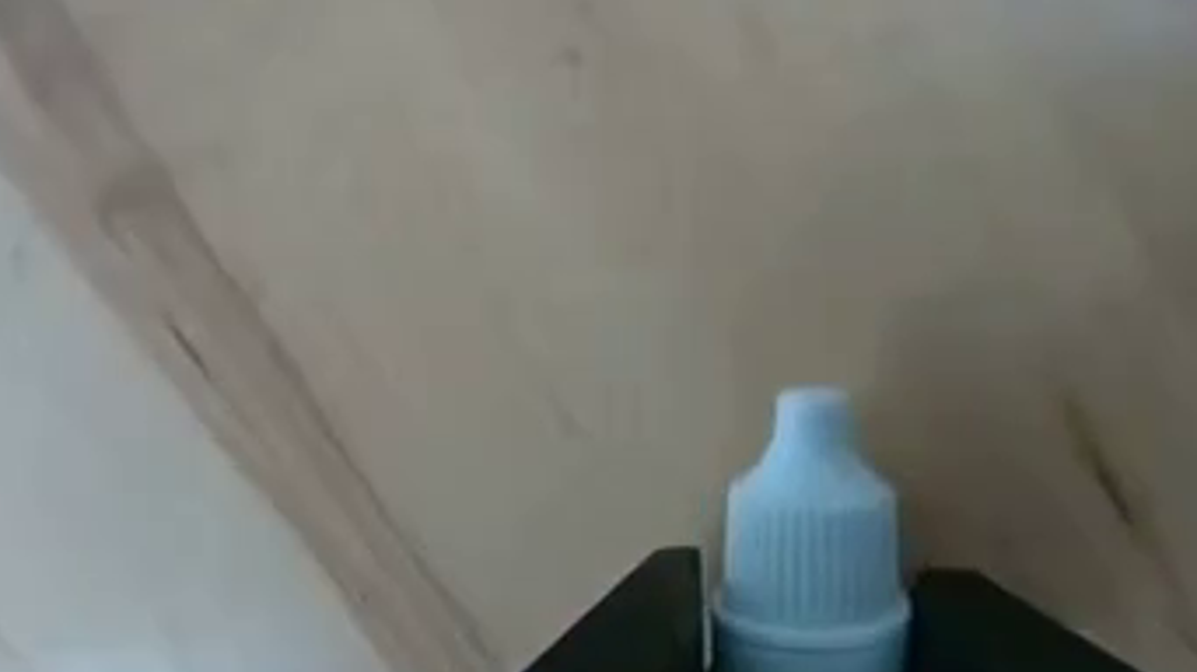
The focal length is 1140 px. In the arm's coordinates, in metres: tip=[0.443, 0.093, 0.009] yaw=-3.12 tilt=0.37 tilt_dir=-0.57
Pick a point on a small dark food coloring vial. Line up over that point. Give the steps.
Small dark food coloring vial: pixel (810, 645)
Going straight down, the gripper lands at: (821, 606)
Gap right in the picture ~ 0.004 m
Gap up in the picture ~ 0.003 m
Picture right, in the arm's axes = (cos(yaw), sin(yaw)) = (cos(-3.12), sin(-3.12)) = (-1.000, -0.022)
Picture up, in the arm's axes = (-sin(yaw), cos(yaw)) = (0.022, -1.000)
Move = gap right * picture right + gap up * picture up = 0.004 * (-1.000, -0.022) + 0.003 * (0.022, -1.000) = (-0.004, -0.003) m
Target = tip + move = (0.443, 0.093) + (-0.004, -0.003) = (0.439, 0.090) m
Distance to move = sqrt((-0.004)**2 + (-0.003)**2) = 0.005 m
Already lined up (within 0.02 m)? 0.005 < 0.02, so yes
